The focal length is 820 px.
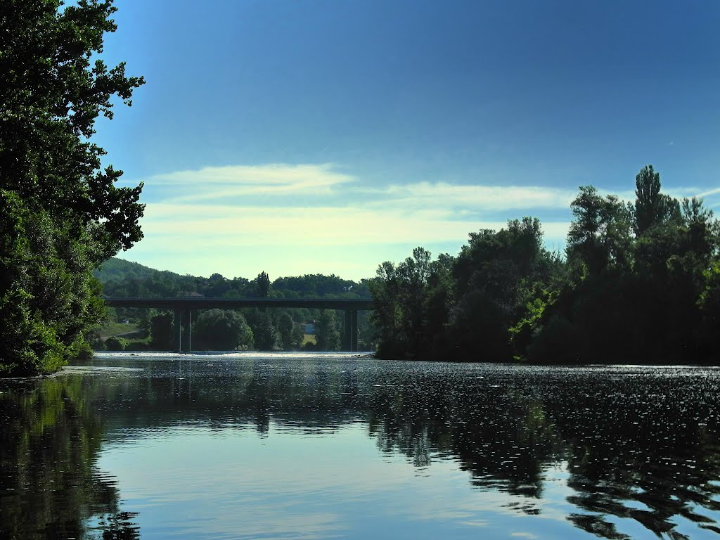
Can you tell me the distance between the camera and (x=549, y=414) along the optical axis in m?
37.1

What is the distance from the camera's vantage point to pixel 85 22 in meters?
35.4

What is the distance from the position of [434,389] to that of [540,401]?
13493mm

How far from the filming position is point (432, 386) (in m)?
62.3

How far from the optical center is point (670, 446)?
25.8 meters

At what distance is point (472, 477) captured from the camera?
19.8 metres

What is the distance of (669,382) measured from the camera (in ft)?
216

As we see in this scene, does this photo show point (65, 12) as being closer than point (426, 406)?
Yes

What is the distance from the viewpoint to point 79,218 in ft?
119

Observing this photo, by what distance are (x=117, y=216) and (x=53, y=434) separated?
12.3 meters

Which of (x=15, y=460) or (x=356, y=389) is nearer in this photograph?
(x=15, y=460)

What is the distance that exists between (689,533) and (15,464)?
16.1 m

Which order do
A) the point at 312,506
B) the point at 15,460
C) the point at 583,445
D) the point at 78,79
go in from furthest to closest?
the point at 78,79 → the point at 583,445 → the point at 15,460 → the point at 312,506

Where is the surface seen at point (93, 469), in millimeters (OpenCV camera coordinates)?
(-6699, 5004, 20484)

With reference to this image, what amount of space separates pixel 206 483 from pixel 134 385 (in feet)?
142

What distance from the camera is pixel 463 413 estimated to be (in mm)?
38094

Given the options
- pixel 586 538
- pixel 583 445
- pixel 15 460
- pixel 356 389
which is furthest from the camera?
pixel 356 389

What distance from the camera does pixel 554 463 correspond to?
72.9 feet

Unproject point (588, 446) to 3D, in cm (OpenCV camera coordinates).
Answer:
(723, 558, 2577)

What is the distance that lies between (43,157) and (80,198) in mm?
4441

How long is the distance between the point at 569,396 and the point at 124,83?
102 ft

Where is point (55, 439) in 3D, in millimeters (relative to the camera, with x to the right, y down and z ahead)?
(-9813, 5457, 26328)
